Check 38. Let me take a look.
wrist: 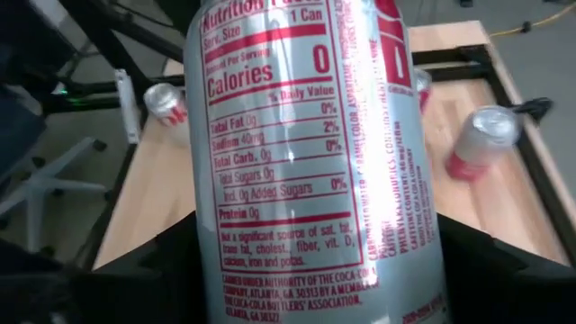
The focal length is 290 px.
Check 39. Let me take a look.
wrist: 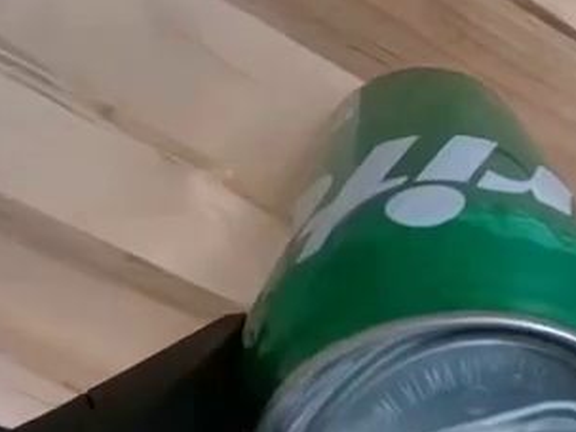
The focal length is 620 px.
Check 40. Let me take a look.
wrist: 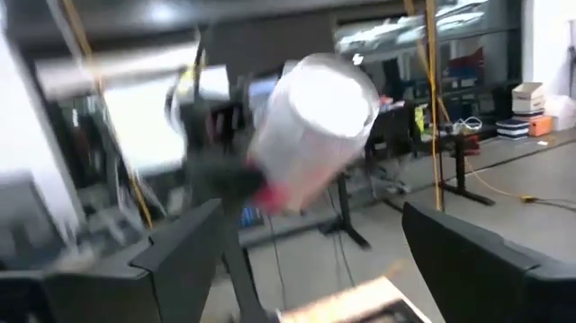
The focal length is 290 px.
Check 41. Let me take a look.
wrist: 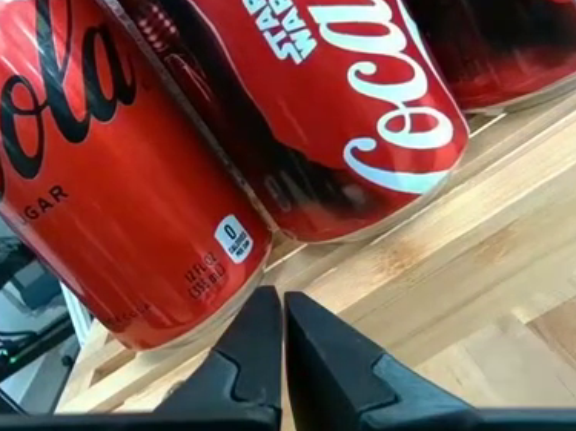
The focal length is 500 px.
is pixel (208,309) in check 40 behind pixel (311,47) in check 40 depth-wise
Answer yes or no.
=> No
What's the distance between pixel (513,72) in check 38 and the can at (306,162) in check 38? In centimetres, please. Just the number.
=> 211.4
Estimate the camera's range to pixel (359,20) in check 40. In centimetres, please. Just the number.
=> 350.2
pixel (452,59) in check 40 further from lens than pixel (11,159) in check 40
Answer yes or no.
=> Yes
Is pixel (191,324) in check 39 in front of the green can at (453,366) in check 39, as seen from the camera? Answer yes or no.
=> No
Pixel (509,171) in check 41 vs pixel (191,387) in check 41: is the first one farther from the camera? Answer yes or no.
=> Yes
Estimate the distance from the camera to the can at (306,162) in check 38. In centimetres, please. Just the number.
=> 6.4
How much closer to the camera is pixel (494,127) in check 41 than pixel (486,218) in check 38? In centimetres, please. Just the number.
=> 28.5
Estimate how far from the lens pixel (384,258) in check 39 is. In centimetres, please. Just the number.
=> 8.0
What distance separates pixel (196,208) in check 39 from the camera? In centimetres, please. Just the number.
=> 20.5
